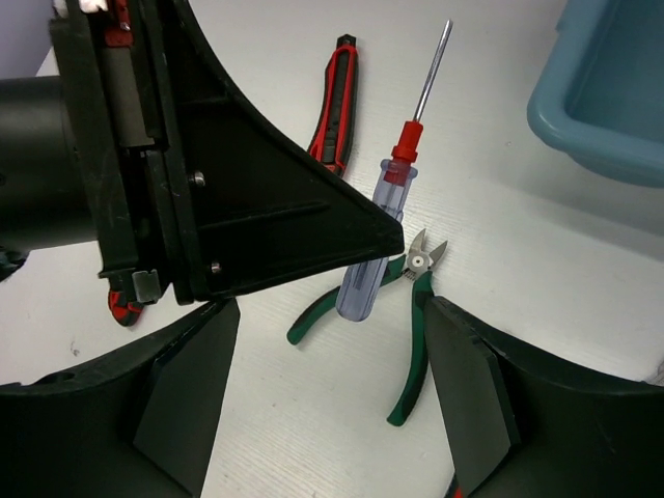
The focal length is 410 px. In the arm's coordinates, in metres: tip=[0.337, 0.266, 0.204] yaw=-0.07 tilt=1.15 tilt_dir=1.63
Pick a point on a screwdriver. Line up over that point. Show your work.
Screwdriver: pixel (363, 277)
Where the gripper would land: (401, 336)
Gap right in the picture ≈ 0.007 m (as if seen from straight overhead; perspective puts the point's pixel left of the landing spot)
Gap up in the picture ≈ 0.016 m
Picture right, in the arm's axes = (cos(yaw), sin(yaw)) = (cos(-0.07), sin(-0.07)) = (0.998, -0.070)
Picture up, in the arm's axes = (-sin(yaw), cos(yaw)) = (0.070, 0.998)
Move = gap right × picture right + gap up × picture up = 0.007 × (0.998, -0.070) + 0.016 × (0.070, 0.998) = (0.008, 0.015) m
Target = tip + move = (0.337, 0.266) + (0.008, 0.015) = (0.345, 0.281) m
Length of the move = √(0.008² + 0.015²) = 0.017 m
Already lined up (within 0.02 m)? 0.017 < 0.02, so yes
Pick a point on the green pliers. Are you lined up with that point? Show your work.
Green pliers: pixel (418, 259)
Where the gripper would land: (401, 336)
Gap right in the picture ≈ 0.018 m
Gap up in the picture ≈ 0.059 m
Picture right, in the arm's axes = (cos(yaw), sin(yaw)) = (cos(-0.07), sin(-0.07)) = (0.998, -0.070)
Picture up, in the arm's axes = (-sin(yaw), cos(yaw)) = (0.070, 0.998)
Move = gap right × picture right + gap up × picture up = 0.018 × (0.998, -0.070) + 0.059 × (0.070, 0.998) = (0.022, 0.058) m
Target = tip + move = (0.337, 0.266) + (0.022, 0.058) = (0.359, 0.324) m
Length of the move = √(0.022² + 0.058²) = 0.062 m
Lined up (within 0.02 m)? 0.062 ≥ 0.02, so no
